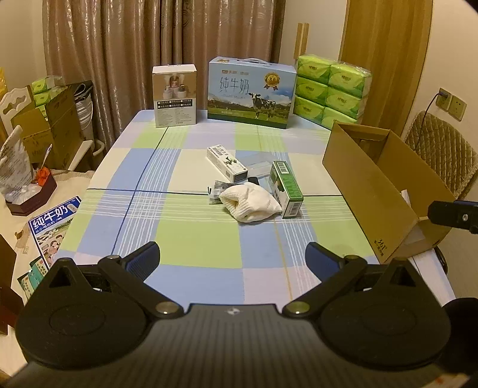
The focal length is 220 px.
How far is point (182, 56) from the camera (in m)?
1.313
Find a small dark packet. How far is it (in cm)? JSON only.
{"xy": [216, 190], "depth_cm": 44.4}
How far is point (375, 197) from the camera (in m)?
0.362
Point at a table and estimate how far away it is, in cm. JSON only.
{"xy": [209, 254], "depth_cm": 35.3}
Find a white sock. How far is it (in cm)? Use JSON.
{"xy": [250, 202], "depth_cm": 39.1}
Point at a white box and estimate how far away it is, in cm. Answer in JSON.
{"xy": [226, 164], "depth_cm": 50.3}
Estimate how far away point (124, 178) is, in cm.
48.0
